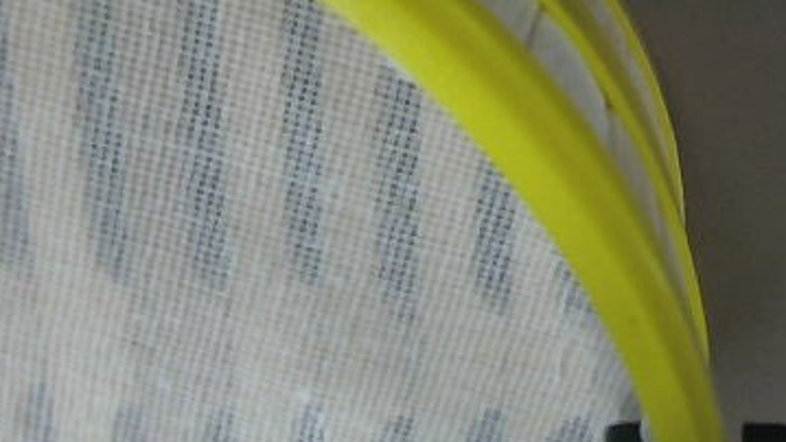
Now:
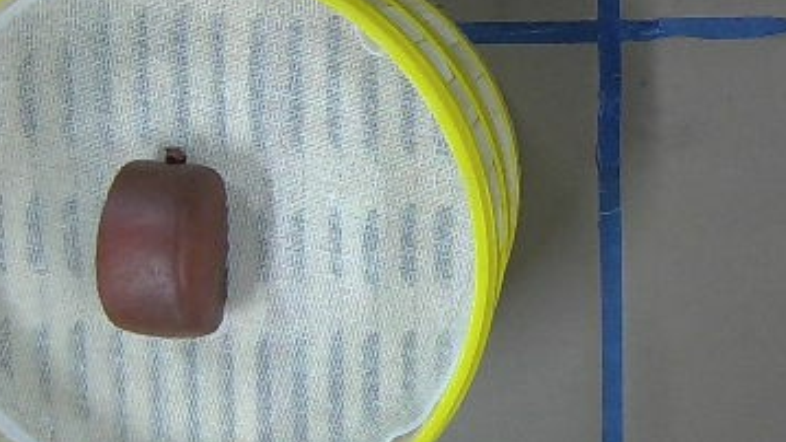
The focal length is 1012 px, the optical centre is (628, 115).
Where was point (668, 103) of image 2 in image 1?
out of view
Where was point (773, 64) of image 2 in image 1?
out of view
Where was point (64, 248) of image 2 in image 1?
out of view
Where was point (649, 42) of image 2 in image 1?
out of view
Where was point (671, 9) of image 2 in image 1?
out of view
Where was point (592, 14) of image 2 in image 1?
out of view
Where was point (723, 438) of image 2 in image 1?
out of view
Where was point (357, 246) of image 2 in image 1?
out of view
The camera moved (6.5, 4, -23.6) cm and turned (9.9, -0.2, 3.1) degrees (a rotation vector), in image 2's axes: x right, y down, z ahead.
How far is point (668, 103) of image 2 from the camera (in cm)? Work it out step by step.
In image 1: out of view, so can't triangulate
Depth ≈ 46.3 cm
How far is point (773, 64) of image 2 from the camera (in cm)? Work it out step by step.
In image 1: out of view, so can't triangulate
Depth ≈ 46.1 cm
